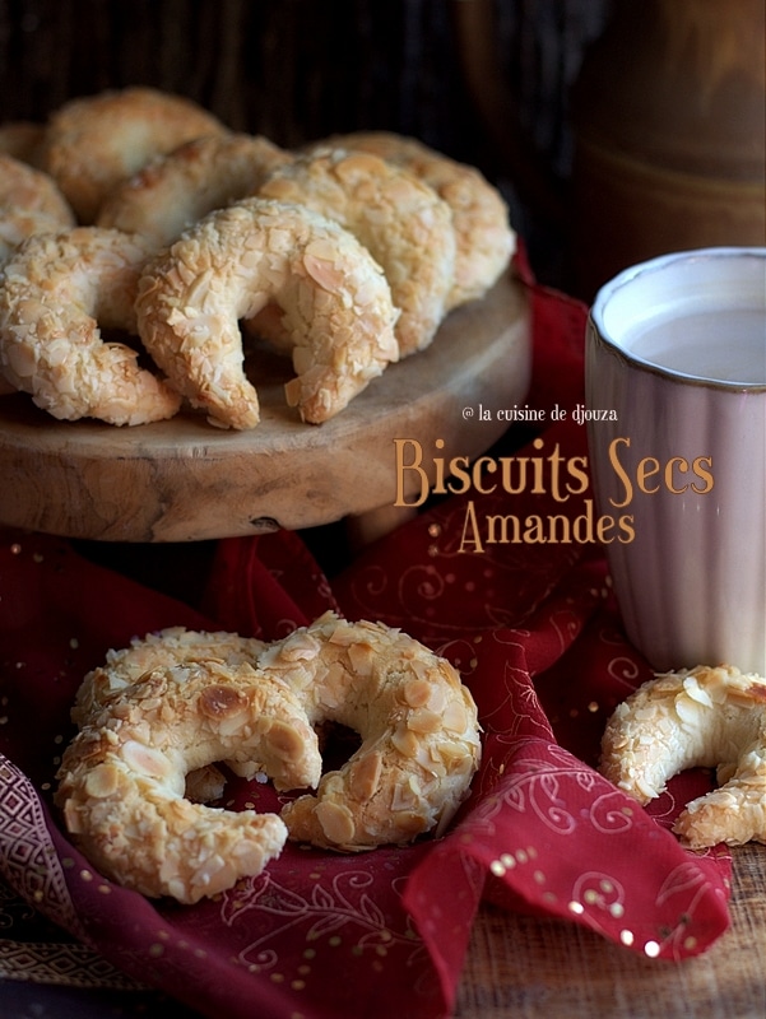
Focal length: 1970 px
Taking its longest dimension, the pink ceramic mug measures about 4.3 inches.
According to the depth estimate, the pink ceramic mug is 20.1 inches from the camera.
